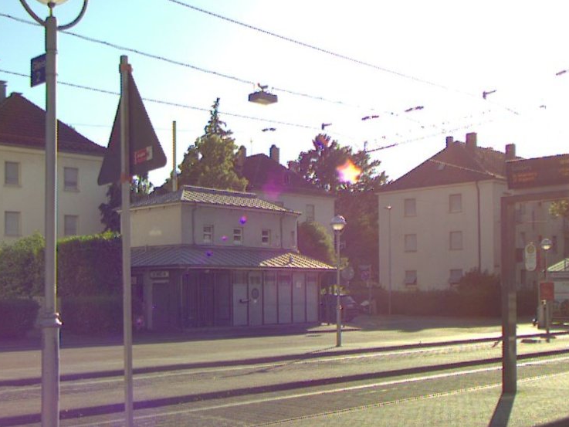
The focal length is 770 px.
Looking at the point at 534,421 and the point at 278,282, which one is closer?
the point at 534,421

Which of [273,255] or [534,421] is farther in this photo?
[273,255]

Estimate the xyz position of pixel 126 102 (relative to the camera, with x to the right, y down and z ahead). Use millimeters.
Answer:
(-1120, -755, 5378)

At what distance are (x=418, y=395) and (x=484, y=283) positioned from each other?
43.2 meters

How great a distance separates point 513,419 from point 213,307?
82.2 ft

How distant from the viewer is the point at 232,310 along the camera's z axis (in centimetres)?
3242

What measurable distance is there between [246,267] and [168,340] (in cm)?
941

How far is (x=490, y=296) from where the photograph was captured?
5288 centimetres

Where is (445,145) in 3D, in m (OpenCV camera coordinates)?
(13.29, -5.41, 68.58)

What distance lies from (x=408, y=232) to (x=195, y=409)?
57555mm

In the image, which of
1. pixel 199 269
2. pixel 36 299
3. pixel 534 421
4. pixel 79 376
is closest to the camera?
pixel 534 421

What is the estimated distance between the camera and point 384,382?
1336 cm

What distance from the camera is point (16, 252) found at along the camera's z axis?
31.7m

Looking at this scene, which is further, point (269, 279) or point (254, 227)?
point (254, 227)

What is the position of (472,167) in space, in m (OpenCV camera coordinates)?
(14.52, -3.38, 64.22)

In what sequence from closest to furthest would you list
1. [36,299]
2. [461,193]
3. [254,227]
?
[36,299] → [254,227] → [461,193]

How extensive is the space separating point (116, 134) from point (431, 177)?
62104 mm

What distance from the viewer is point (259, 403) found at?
10542 mm

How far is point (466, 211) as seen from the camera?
6320cm

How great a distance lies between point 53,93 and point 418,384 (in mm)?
9533

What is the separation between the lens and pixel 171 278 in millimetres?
32286

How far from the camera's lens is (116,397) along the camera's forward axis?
10.1 metres

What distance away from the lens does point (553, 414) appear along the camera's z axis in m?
9.11
